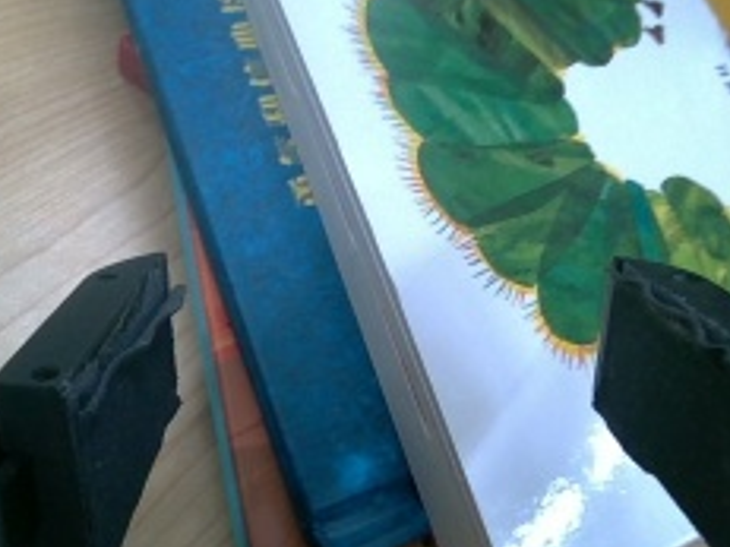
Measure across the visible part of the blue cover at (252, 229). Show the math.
Actual size ≈ 2.2 cm
Endpoints: (207, 246), (311, 209)
Apparent size = √((311 − 207)² + (246 − 209)²) = 110 px
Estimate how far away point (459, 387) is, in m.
0.101
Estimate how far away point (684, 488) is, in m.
0.076
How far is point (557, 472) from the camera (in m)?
0.101
